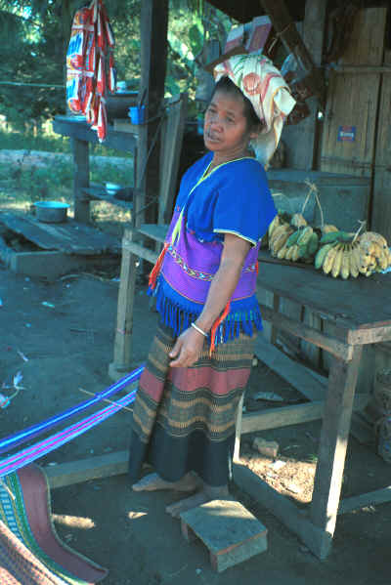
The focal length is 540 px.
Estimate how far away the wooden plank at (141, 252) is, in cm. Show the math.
Edges: (121, 243), (156, 260)
Physical size ≈ 26.2 cm
Size in the image = √((156 - 121)² + (260 - 243)²) = 39 px
Depth = focal length · physical size / size in the image = 540 · 26.2 / 39 = 362.8 cm
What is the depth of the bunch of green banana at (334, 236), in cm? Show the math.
Edges: (320, 238), (353, 235)
Physical size ≈ 18.0 cm
Size in the image = √((353 - 320)² + (238 - 235)²) = 33 px
Depth = focal length · physical size / size in the image = 540 · 18.0 / 33 = 294.5 cm
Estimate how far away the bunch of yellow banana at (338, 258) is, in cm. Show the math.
Edges: (314, 259), (361, 259)
Physical size ≈ 24.7 cm
Size in the image = 361 - 314 = 47 px
Depth = focal length · physical size / size in the image = 540 · 24.7 / 47 = 283.8 cm
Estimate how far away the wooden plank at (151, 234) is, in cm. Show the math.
Edges: (138, 230), (166, 234)
Physical size ≈ 19.8 cm
Size in the image = √((166 - 138)² + (234 - 230)²) = 28 px
Depth = focal length · physical size / size in the image = 540 · 19.8 / 28 = 381.9 cm
